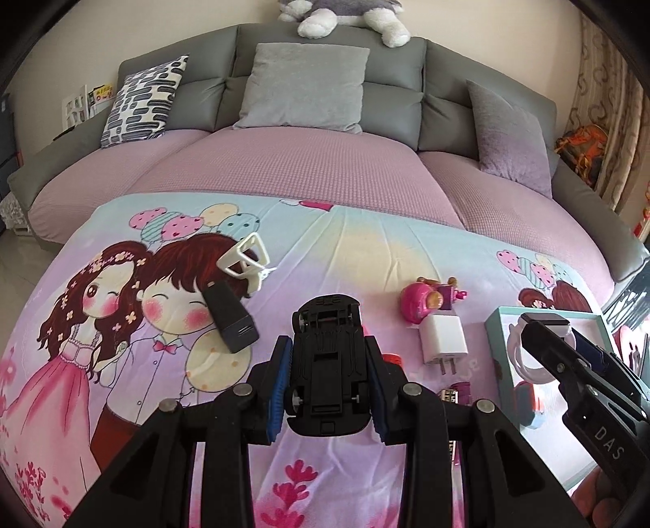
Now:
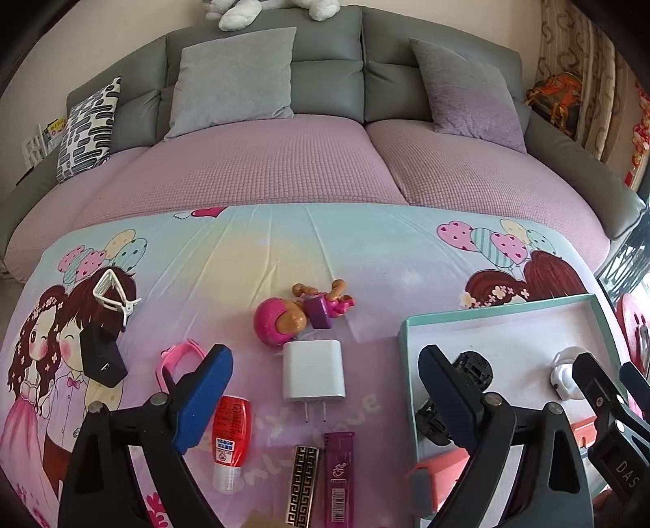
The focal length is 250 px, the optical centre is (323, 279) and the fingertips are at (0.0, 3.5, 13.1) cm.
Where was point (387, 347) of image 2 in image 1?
[479, 329]
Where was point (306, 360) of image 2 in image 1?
[445, 328]
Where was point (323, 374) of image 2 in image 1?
[456, 338]
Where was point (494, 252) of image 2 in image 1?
[533, 276]
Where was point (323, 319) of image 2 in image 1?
[449, 302]
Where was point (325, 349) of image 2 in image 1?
[454, 321]
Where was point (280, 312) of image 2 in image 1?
[428, 292]
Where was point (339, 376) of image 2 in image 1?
[464, 341]
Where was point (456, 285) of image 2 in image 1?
[513, 295]
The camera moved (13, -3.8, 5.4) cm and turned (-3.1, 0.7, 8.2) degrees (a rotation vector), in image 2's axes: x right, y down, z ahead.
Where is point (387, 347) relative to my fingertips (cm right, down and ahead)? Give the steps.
Match in image 1: (479, 329)
Lens distortion: too large to triangulate
Depth by eye ≈ 19.3 cm
Right of the camera ≈ 5.1 cm
Down from the camera ≈ 5.5 cm
From the fingertips = (right, down, depth) - fingertips = (5.1, 5.5, 19.3) - (0.0, 3.5, 13.1) = (5.1, 2.0, 6.2) cm
If I closed now, would that point be between the fingertips? no
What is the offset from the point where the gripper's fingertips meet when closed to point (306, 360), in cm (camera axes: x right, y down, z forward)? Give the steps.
Match in image 1: (445, 328)
Lens distortion: too large to triangulate
Depth by eye ≈ 16.5 cm
Right of the camera ≈ -1.2 cm
Down from the camera ≈ 5.5 cm
From the fingertips = (right, down, depth) - fingertips = (-1.2, 5.5, 16.5) - (0.0, 3.5, 13.1) = (-1.2, 2.0, 3.4) cm
If I closed now, would that point be between the fingertips? no
